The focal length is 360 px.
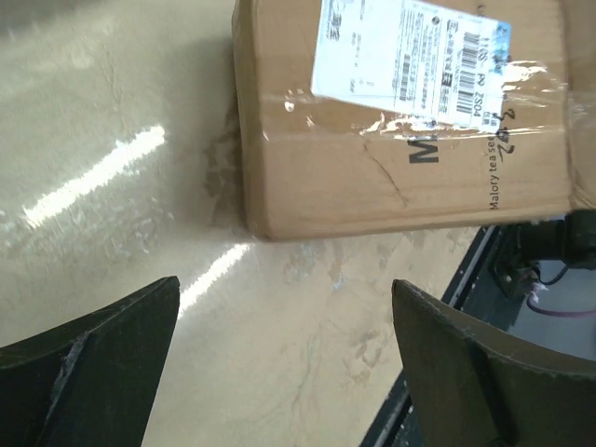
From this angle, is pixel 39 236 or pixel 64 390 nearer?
pixel 64 390

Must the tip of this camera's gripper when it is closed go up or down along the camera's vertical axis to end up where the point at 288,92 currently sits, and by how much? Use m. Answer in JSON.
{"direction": "up", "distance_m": 0.103}

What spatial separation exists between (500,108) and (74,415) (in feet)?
0.910

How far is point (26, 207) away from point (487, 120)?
29.7 cm

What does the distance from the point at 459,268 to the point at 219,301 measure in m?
0.350

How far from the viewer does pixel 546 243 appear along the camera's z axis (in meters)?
0.535

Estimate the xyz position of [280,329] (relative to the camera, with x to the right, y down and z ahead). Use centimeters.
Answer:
(-2.0, 8.9, 31.5)

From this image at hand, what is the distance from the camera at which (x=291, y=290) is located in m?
0.324

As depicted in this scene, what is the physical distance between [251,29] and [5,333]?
225mm

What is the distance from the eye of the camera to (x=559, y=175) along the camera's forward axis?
25.1 centimetres

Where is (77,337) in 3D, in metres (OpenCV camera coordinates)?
(-0.053, 0.026, 0.084)

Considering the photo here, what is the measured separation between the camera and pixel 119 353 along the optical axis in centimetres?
9.9

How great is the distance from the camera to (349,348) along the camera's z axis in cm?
36.2

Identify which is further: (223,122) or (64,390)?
(223,122)

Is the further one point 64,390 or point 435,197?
point 435,197

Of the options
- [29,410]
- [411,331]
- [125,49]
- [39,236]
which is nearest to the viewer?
[29,410]

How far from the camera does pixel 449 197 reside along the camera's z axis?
0.777ft

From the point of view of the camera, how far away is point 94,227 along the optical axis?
0.770 feet

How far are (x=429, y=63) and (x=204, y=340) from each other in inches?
9.93

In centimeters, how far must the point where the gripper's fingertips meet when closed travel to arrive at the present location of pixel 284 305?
17.7

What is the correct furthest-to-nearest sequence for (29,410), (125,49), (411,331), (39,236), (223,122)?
(223,122)
(125,49)
(39,236)
(411,331)
(29,410)

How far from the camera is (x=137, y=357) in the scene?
4.30 inches

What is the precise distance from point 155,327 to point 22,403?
58 mm

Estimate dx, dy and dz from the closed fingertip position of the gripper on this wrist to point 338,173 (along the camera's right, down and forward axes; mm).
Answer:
(29, -56, 72)

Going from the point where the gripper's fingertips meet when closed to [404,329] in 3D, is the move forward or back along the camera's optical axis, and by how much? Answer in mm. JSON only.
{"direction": "back", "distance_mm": 18}

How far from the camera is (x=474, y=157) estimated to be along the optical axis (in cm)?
24.1

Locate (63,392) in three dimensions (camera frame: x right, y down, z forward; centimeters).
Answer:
(-5.1, 3.5, 7.6)
